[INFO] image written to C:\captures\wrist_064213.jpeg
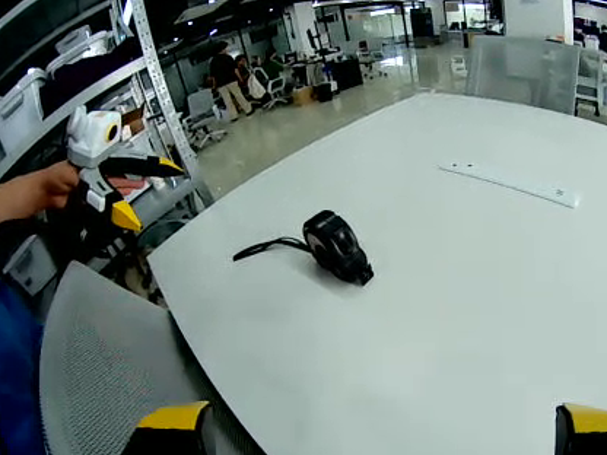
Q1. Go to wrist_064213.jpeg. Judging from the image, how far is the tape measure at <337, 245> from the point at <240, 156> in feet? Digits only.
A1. 11.9

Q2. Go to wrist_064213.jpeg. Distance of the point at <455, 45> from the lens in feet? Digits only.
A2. 17.0

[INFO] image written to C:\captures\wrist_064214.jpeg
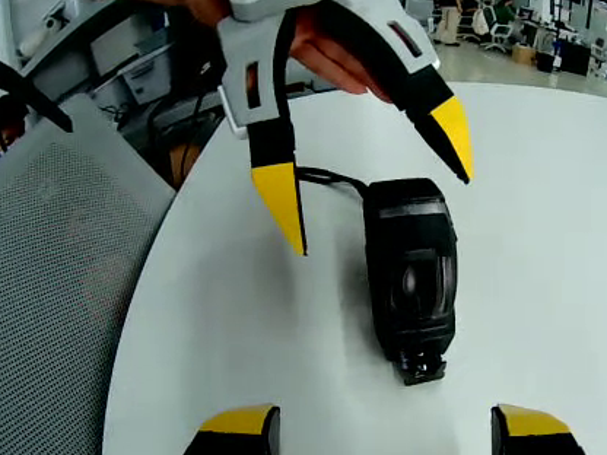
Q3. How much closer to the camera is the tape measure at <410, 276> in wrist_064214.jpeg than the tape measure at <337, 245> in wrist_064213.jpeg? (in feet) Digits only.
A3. 0.9

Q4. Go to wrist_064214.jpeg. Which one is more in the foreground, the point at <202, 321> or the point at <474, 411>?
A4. point at <474, 411>

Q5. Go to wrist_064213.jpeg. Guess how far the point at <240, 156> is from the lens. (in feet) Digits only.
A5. 12.5

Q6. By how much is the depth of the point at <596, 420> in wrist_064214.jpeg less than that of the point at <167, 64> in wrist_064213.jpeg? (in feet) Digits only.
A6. 17.4

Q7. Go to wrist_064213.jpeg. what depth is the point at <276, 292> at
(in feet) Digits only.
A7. 1.5

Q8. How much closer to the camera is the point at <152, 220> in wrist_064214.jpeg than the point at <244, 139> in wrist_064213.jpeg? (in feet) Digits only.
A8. 13.3

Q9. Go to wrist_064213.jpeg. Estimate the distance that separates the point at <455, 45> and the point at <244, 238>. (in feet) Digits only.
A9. 22.3

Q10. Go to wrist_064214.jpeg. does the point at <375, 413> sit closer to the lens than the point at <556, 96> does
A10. yes

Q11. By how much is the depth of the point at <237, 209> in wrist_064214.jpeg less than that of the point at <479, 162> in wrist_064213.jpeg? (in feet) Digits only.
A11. 0.8

